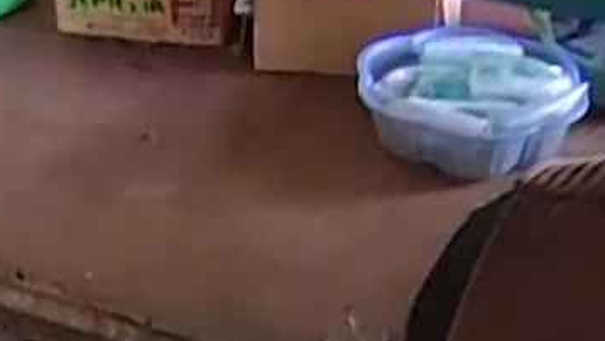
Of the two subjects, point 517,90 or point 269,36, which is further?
point 269,36

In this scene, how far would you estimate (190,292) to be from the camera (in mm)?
1200

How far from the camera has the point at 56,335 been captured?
106.1 centimetres

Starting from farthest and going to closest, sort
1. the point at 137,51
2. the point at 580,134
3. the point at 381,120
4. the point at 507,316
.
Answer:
the point at 137,51
the point at 580,134
the point at 381,120
the point at 507,316

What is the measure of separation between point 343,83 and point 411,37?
114 mm

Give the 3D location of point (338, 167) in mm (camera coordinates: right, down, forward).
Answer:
(42, -3, 1320)

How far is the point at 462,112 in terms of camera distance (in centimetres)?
126.8

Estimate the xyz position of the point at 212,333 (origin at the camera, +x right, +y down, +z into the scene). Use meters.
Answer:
(-0.097, 0.174, 1.207)

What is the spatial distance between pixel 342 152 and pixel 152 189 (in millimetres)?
235

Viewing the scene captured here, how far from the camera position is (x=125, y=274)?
1172mm

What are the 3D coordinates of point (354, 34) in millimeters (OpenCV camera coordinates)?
(74, -194, 1600)

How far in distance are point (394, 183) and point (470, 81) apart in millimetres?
149

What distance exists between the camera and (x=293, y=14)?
151.4 centimetres

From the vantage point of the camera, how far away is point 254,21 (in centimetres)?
148.1

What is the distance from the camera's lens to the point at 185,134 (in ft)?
4.482

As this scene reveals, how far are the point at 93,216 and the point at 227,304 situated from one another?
0.173 metres

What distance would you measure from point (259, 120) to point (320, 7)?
230mm

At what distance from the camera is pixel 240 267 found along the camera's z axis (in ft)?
4.037

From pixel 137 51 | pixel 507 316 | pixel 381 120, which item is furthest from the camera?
pixel 137 51

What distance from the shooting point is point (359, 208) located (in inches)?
50.01

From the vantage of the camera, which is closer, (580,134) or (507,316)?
(507,316)

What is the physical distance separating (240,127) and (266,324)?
0.899ft

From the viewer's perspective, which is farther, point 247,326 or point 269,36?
point 269,36
